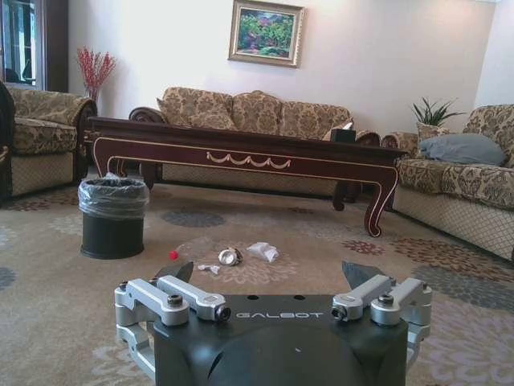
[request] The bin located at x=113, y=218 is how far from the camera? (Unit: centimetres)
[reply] Estimated at 110.3cm.
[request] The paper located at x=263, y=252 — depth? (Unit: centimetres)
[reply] The depth is 128.5cm.
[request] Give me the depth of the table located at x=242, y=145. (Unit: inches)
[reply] Maybe 66.6in.
